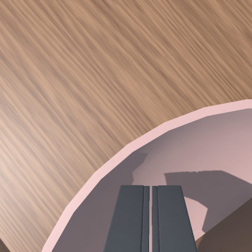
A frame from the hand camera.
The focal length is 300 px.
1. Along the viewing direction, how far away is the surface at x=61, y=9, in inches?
5.9 inches
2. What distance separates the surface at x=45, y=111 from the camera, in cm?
14.7 centimeters
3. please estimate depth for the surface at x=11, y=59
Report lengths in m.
0.151 meters
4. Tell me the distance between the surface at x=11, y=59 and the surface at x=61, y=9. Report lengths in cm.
3.5 centimeters
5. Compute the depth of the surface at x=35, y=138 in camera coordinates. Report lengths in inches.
5.8 inches
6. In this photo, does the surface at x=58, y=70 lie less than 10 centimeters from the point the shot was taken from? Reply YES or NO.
NO
